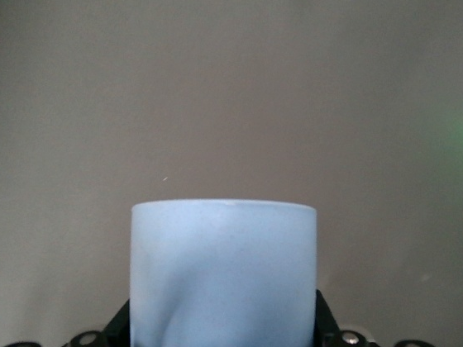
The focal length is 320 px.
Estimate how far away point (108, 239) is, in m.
0.547
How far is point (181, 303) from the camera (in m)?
0.103
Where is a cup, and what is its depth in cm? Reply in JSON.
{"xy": [222, 269], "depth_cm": 10.1}
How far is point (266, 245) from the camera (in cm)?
10.4
